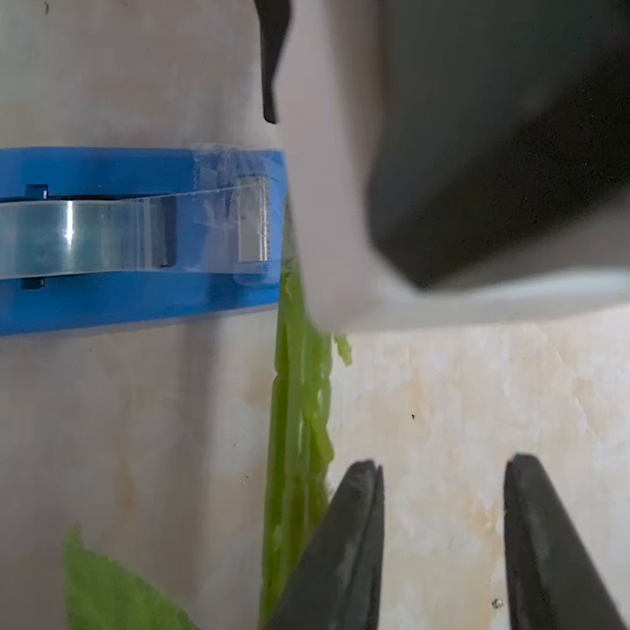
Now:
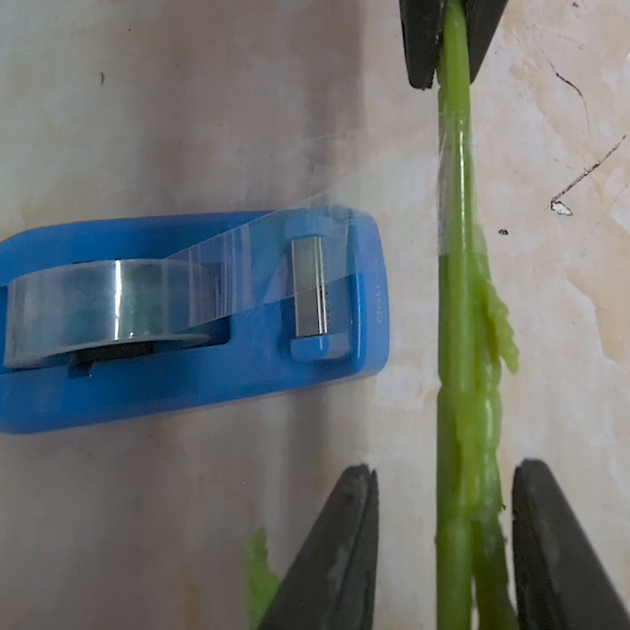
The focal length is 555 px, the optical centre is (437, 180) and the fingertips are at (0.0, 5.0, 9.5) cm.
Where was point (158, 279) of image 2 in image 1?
[113, 218]
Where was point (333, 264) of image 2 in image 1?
[275, 200]
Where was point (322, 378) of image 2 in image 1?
[259, 302]
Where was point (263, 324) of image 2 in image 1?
[207, 250]
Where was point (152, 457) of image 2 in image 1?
[94, 368]
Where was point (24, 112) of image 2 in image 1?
out of view
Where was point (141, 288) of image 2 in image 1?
[96, 226]
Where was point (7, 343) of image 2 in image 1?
out of view
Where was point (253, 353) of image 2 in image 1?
[196, 276]
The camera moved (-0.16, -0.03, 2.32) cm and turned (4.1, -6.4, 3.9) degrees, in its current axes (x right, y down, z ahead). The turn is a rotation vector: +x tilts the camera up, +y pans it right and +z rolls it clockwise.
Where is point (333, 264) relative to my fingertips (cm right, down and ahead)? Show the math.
In image 1: (275, 200)
Lens distortion: small, but non-square pixels can throw off triangulation
Depth by eye ≈ 15.7 cm
Right of the camera ≈ -3.0 cm
Down from the camera ≈ 2.2 cm
From the fingertips = (right, down, depth) - fingertips = (-3.0, 2.2, 15.7) - (0.0, 5.0, 9.5) = (-3.0, -2.8, 6.2) cm
Between the fingers? no
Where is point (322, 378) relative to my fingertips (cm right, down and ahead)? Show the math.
In image 1: (259, 302)
Lens distortion: small, but non-square pixels can throw off triangulation
Depth by eye ≈ 17.0 cm
Right of the camera ≈ -3.5 cm
Down from the camera ≈ 5.7 cm
From the fingertips = (right, down, depth) - fingertips = (-3.5, 5.7, 17.0) - (0.0, 5.0, 9.5) = (-3.5, 0.7, 7.5) cm
Between the fingers? no
